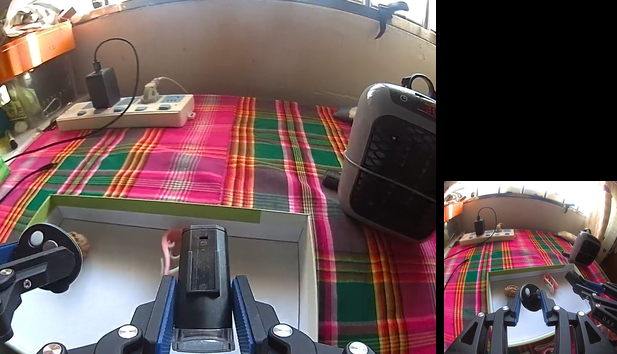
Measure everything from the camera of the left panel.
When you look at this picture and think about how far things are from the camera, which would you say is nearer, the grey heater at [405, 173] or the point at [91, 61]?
grey heater at [405, 173]
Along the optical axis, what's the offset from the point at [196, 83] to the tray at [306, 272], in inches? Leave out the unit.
-14.7
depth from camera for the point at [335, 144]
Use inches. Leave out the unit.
13.4
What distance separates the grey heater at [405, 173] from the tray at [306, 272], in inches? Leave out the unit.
4.6
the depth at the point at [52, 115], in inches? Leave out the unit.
19.6
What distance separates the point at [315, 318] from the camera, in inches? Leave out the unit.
4.8
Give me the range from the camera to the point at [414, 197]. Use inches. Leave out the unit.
6.6
